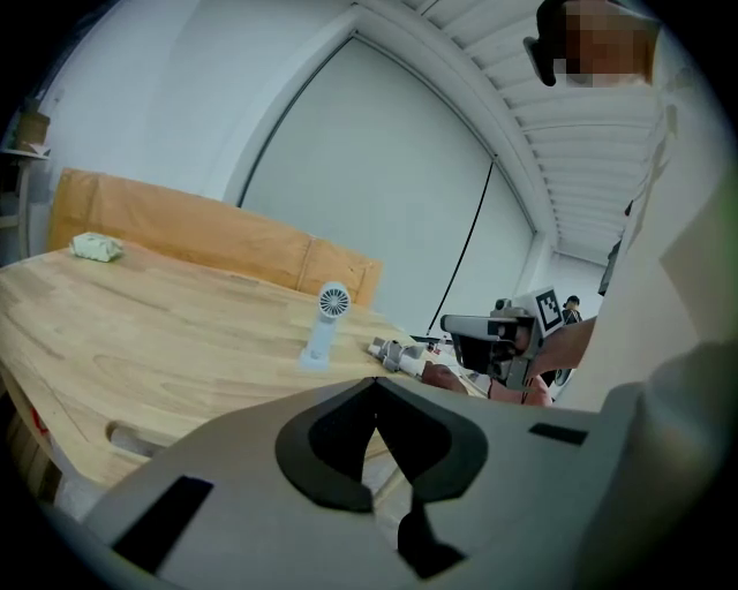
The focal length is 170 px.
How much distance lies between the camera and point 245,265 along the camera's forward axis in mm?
650

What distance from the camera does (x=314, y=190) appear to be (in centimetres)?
89.4

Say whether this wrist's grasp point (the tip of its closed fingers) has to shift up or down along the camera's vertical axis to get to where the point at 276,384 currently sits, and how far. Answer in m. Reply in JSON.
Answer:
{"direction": "down", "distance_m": 0.099}

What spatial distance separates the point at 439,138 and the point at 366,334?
159.3cm

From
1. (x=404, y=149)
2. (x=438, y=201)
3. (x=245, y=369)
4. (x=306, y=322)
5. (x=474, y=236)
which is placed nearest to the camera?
(x=245, y=369)

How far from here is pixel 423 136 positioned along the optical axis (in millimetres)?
1031

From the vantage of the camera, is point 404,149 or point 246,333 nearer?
point 246,333

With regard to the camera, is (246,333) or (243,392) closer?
(243,392)

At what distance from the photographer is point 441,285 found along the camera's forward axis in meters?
1.531

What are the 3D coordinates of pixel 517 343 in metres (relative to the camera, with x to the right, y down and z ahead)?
(0.209, 0.074, 0.202)

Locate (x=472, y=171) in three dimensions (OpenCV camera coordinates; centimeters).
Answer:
(95.0, -115.5, 131.1)

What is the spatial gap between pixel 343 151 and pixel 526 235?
9.091 feet

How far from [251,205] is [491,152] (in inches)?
87.19

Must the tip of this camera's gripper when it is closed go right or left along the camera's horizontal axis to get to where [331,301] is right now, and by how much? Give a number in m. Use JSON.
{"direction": "left", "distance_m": 0.083}

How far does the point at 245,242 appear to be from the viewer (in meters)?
0.625

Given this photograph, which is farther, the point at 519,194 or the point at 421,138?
the point at 519,194

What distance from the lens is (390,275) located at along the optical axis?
128.1 centimetres

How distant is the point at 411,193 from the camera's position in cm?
114.4

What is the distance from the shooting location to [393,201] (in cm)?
111.3

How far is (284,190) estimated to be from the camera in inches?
32.63

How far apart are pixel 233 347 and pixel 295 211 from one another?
0.856 m

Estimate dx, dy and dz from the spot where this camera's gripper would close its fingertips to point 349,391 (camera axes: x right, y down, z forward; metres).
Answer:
(-0.020, 0.002, -0.020)

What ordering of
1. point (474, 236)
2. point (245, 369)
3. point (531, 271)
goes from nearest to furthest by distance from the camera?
point (245, 369) < point (474, 236) < point (531, 271)

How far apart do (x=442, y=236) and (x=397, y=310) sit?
0.733 meters

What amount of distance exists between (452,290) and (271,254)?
5.103 ft

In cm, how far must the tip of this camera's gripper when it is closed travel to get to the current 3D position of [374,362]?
35.6

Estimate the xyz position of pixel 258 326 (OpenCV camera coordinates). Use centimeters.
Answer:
(-27.6, 8.3, 37.9)
